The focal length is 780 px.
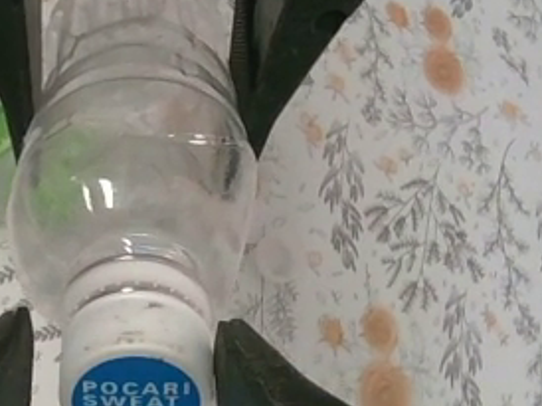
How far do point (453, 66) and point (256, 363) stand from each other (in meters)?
0.562

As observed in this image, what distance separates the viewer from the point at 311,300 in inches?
20.07

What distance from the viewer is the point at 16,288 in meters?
0.411

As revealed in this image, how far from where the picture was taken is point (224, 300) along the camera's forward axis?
0.179 m

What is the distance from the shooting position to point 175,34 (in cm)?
20.8

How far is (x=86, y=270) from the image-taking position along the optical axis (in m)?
0.151

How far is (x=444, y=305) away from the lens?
565 millimetres

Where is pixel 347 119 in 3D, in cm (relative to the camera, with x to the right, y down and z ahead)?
(5.2, -5.8, 57.2)

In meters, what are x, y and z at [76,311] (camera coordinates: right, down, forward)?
(-0.037, 0.021, 0.146)

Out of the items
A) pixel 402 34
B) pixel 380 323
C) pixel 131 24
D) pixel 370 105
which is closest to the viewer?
pixel 131 24

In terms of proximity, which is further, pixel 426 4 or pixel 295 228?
pixel 426 4

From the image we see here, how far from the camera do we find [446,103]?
62.7 cm

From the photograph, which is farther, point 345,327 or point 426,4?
point 426,4

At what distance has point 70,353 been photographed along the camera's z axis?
0.140 meters

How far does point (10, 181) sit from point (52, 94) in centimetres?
20.1

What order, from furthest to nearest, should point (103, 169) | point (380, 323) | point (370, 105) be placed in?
point (370, 105) → point (380, 323) → point (103, 169)

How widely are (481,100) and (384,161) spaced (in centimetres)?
12.0

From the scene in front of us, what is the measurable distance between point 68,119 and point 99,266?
0.041 metres

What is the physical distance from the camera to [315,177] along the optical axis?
54.2 cm

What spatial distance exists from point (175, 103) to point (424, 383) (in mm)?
401

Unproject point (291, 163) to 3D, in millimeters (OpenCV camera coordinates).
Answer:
(12, -26, 535)

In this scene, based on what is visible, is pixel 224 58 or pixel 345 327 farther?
pixel 345 327

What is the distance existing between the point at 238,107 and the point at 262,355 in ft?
0.322
